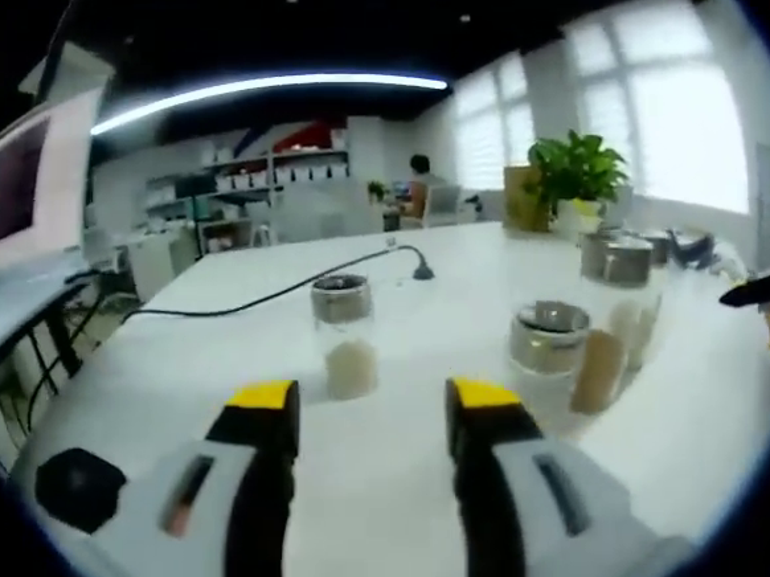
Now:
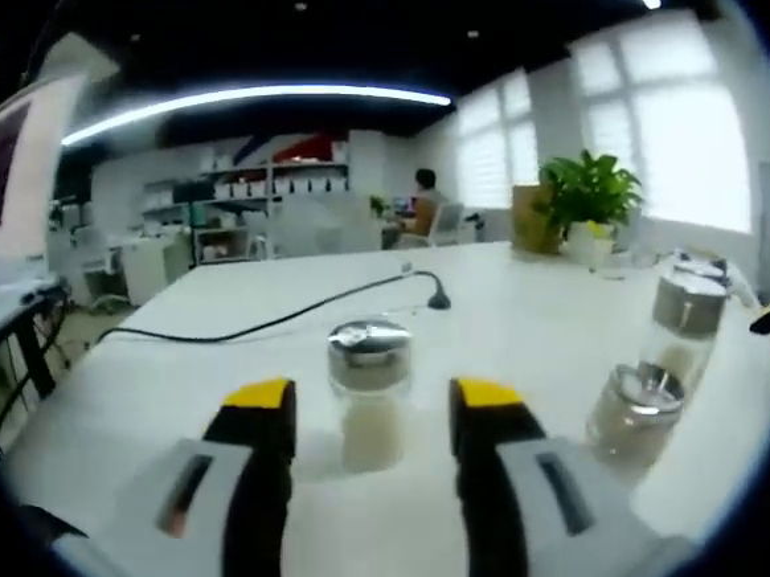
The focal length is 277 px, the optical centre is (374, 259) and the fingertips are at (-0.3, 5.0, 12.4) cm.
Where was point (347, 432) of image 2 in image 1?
[329, 364]
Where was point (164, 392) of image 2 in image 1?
[181, 356]
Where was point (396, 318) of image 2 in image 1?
[382, 289]
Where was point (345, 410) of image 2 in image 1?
[331, 351]
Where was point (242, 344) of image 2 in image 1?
[248, 315]
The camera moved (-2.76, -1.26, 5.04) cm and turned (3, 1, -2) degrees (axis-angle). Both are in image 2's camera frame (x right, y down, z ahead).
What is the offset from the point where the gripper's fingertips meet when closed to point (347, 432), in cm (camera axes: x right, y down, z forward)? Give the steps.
Same point in image 1: (329, 364)
Lens distortion: too large to triangulate
Estimated depth: about 13.4 cm
Right of the camera: about -1.5 cm
Down from the camera: about 9.7 cm
From the fingertips = (right, down, depth) - fingertips = (-1.5, 9.7, 13.4) - (-0.3, 5.0, 12.4) = (-1.2, 4.7, 1.0) cm
Is that point where the fingertips would close? no
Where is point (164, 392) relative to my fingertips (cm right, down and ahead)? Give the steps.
Same point in image 1: (181, 356)
Lens distortion: too large to triangulate
Estimated depth: about 18.3 cm
Right of the camera: about -19.9 cm
Down from the camera: about 12.6 cm
From the fingertips = (right, down, depth) - fingertips = (-19.9, 12.6, 18.3) - (-0.3, 5.0, 12.4) = (-19.6, 7.6, 5.9) cm
Is that point where the fingertips would close? no
